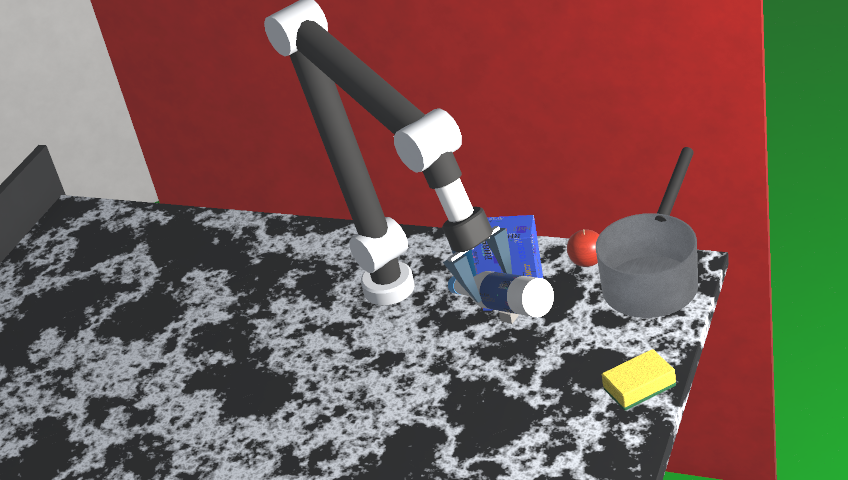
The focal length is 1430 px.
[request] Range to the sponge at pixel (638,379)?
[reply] about 2.24 m
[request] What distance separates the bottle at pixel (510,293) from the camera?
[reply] about 2.18 m
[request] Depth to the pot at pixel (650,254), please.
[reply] about 2.53 m
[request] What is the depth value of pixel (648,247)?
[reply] about 2.52 m
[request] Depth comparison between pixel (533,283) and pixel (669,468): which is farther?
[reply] pixel (669,468)
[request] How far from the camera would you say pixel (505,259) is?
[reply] about 2.27 m
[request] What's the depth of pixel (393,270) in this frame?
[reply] about 2.53 m
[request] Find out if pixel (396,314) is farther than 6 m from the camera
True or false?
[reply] false
